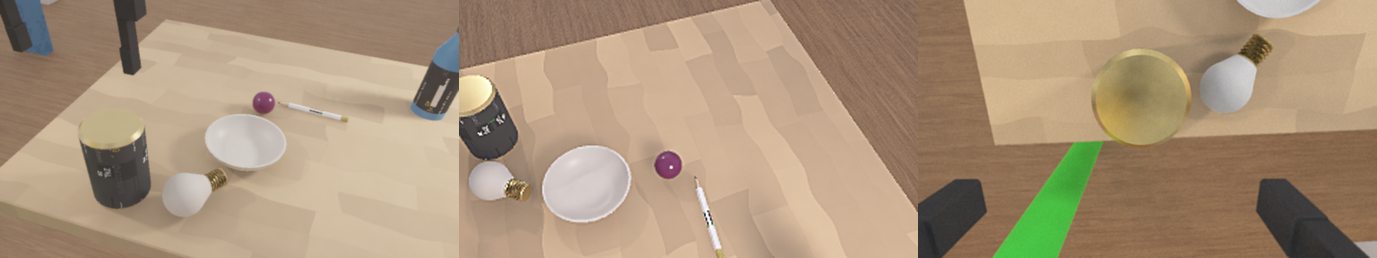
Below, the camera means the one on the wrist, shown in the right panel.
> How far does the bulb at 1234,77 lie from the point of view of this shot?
24.1 cm.
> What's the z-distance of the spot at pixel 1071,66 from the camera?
28.0 cm.
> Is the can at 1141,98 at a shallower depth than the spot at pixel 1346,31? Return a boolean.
True
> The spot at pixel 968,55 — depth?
93.1 cm.
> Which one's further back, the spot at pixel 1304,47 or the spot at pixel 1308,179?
The spot at pixel 1308,179.
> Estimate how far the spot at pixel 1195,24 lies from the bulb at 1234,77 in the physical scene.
7.8 cm.
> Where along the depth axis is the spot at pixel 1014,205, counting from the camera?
111.5 cm.
